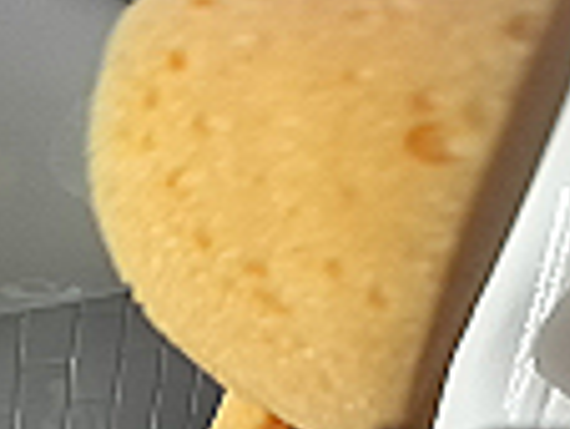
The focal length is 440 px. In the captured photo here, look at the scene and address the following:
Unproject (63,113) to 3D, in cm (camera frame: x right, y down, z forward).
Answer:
(-23.5, -10.7, 45.1)

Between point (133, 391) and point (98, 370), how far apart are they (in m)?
0.087

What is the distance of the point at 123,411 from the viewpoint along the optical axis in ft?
2.570

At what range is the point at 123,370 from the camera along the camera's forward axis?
0.766m

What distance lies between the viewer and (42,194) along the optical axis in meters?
0.455

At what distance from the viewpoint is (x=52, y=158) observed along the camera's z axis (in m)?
0.454

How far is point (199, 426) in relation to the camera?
2.944 feet

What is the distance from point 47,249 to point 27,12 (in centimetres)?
24.4

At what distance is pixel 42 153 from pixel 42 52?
0.101 meters

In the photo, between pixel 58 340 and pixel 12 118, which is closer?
pixel 12 118

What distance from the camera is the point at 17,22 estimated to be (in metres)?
0.411

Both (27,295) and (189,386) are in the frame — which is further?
(189,386)

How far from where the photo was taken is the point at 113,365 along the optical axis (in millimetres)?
753

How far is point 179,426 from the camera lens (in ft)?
2.854

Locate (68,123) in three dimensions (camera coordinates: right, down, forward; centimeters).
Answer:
(-23.2, -9.7, 45.6)

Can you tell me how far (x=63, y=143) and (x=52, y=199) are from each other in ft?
0.202
